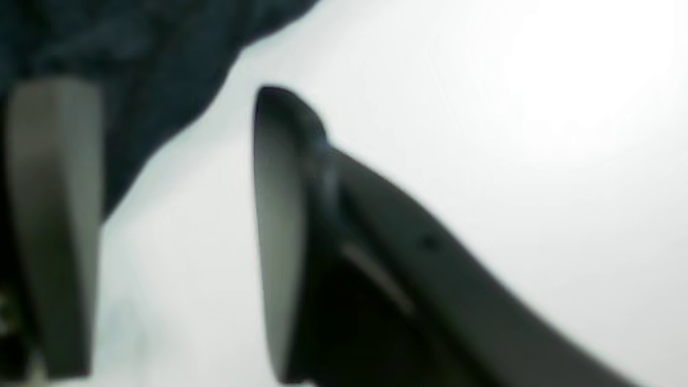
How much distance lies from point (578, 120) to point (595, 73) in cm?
1.3

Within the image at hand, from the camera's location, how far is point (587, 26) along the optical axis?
7.92 inches

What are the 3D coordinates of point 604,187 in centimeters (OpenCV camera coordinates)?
(6.3, -0.2, 19.9)

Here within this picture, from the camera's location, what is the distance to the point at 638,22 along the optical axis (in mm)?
205

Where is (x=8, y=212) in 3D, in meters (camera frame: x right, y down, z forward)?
(-0.041, 0.002, 0.079)

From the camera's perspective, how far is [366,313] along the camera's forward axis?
8.2 centimetres

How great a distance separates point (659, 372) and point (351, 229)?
0.141 m

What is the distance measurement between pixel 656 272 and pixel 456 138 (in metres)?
0.061

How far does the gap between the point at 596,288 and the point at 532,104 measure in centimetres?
4.9

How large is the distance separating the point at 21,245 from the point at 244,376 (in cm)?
9.8

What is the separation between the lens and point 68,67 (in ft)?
0.521

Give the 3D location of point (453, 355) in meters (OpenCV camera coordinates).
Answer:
(0.009, 0.015, 0.067)

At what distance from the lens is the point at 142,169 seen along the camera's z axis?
6.57 inches

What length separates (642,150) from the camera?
0.202m

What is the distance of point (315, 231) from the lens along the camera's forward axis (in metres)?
0.085

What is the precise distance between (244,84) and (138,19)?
0.031 m

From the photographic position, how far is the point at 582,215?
197 millimetres

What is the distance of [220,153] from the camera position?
0.570 ft
